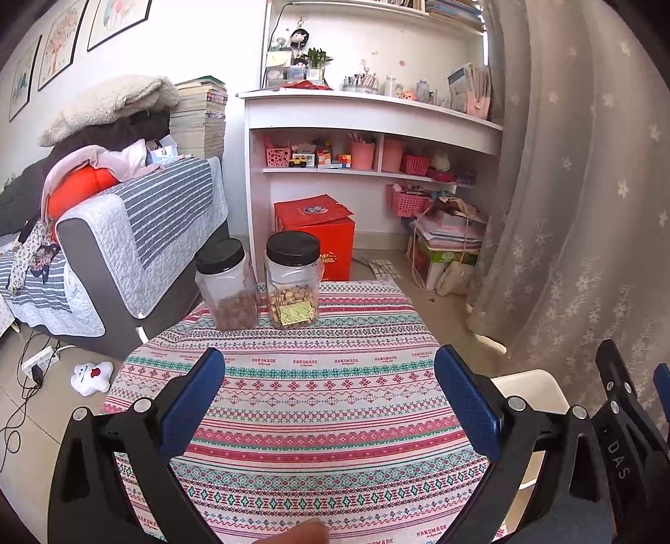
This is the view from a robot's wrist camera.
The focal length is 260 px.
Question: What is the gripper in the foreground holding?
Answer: Nothing; its jaws are empty.

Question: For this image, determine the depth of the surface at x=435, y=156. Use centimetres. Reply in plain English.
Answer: Relative to the camera, the surface at x=435, y=156 sits at a depth of 99.9 cm.

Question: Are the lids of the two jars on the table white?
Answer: No, the lids are black.

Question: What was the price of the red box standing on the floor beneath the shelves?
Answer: The price of the red box cannot be determined from the photo.

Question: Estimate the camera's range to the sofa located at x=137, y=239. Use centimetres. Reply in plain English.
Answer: From where the picture was taken, the sofa located at x=137, y=239 is about 50.3 cm away.

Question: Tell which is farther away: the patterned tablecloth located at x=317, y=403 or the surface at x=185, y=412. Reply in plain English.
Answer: In terms of distance to the camera, between the patterned tablecloth located at x=317, y=403 and the surface at x=185, y=412 the larger belongs to the patterned tablecloth located at x=317, y=403.

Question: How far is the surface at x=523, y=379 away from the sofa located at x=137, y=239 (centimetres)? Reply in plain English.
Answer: Going straight from the surface at x=523, y=379 to the sofa located at x=137, y=239 covers 93.0 cm.

